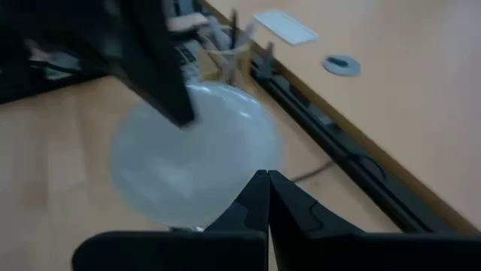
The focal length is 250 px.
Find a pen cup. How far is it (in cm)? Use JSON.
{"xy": [231, 59], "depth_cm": 34.8}
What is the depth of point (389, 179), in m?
0.319
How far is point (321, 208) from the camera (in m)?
0.070
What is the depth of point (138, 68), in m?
0.111
